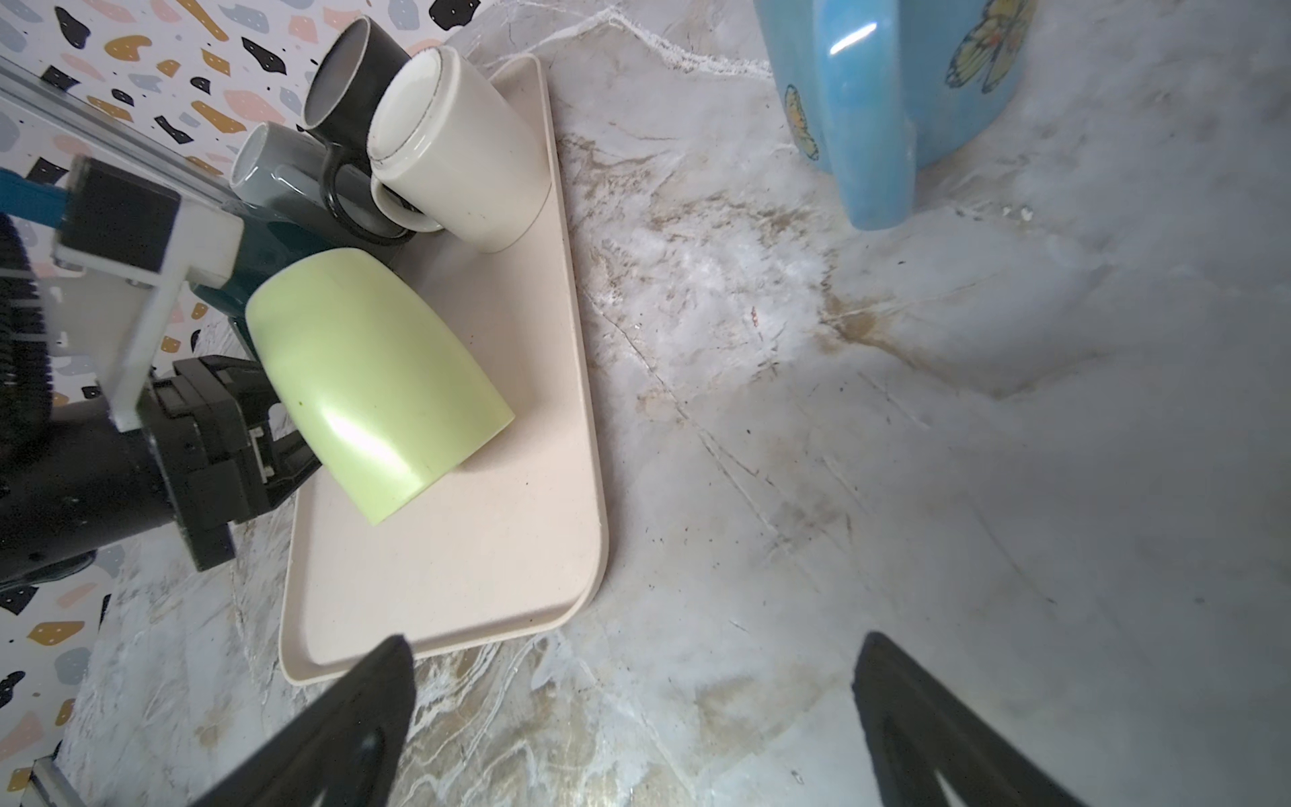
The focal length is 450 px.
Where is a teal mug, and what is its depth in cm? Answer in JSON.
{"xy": [898, 77], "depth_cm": 10.8}
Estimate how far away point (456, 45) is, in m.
0.453
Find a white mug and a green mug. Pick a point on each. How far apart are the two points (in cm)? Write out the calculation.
White mug: pixel (454, 149), depth ≈ 24.8 cm
Green mug: pixel (392, 401), depth ≈ 19.4 cm
Gap across the image ≈ 12.9 cm
Depth gap = 24.8 - 19.4 = 5.4 cm
Total distance = sqrt(gap across the image^2 + depth gap^2) = sqrt(12.9^2 + 5.4^2) = 14.0 cm
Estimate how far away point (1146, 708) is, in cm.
11.7
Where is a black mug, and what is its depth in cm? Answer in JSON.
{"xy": [365, 57], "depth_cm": 27.4}
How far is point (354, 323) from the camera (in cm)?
19.9
